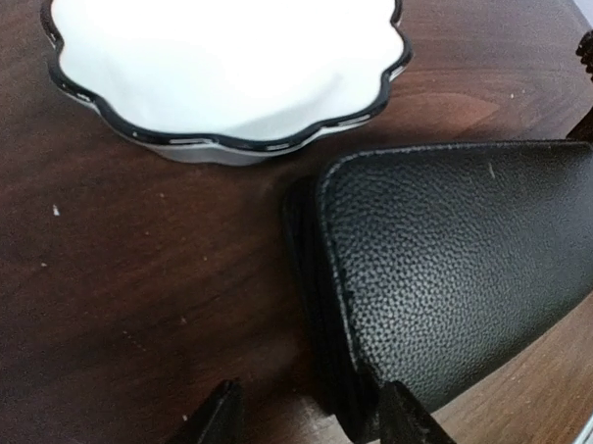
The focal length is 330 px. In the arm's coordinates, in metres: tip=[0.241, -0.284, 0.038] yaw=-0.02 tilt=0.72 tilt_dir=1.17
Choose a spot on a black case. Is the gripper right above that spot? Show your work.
Black case: pixel (442, 254)
Where the gripper would land: (289, 379)
Error right in the image ~ 0.046 m
Error up in the image ~ 0.047 m
Image right, in the arm's axes = (cos(yaw), sin(yaw)) = (cos(-0.02), sin(-0.02)) = (1.000, -0.020)
Image up, in the arm's axes = (-sin(yaw), cos(yaw)) = (0.020, 1.000)
Move = error right * image right + error up * image up = 0.046 * (1.000, -0.020) + 0.047 * (0.020, 1.000) = (0.047, 0.046) m
New position = tip + move = (0.241, -0.284) + (0.047, 0.046) = (0.288, -0.238) m
Length of the move = sqrt(0.047**2 + 0.046**2) = 0.066 m
Lined up (within 0.02 m)? 0.066 >= 0.02, so no
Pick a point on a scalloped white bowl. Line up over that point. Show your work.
Scalloped white bowl: pixel (228, 73)
Where the gripper would land: (289, 379)
Error right in the image ~ -0.032 m
Error up in the image ~ 0.123 m
Image right, in the arm's axes = (cos(yaw), sin(yaw)) = (cos(-0.02), sin(-0.02)) = (1.000, -0.020)
Image up, in the arm's axes = (-sin(yaw), cos(yaw)) = (0.020, 1.000)
Move = error right * image right + error up * image up = -0.032 * (1.000, -0.020) + 0.123 * (0.020, 1.000) = (-0.030, 0.124) m
New position = tip + move = (0.241, -0.284) + (-0.030, 0.124) = (0.211, -0.160) m
Length of the move = sqrt((-0.030)**2 + 0.124**2) = 0.128 m
Already lined up (within 0.02 m)? 0.128 >= 0.02, so no
